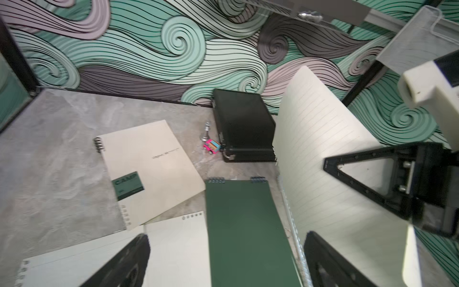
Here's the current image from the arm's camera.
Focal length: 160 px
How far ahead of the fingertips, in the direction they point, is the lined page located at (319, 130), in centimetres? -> 12.7cm
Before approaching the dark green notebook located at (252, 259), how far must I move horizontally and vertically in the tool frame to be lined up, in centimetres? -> right: 5.5cm / down: 26.6cm
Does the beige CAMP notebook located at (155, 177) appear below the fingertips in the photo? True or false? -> false
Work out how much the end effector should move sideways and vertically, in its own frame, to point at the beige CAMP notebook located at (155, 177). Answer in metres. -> left: 0.176m / down: 0.157m
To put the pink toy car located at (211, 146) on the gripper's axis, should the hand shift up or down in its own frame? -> down
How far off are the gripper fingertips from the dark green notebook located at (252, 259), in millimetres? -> 306mm
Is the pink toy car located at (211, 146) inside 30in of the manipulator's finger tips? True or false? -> true
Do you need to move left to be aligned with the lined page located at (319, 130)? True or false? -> false
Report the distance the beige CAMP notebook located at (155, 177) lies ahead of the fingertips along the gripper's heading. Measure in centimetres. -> 26.2cm
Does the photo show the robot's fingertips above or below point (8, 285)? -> above
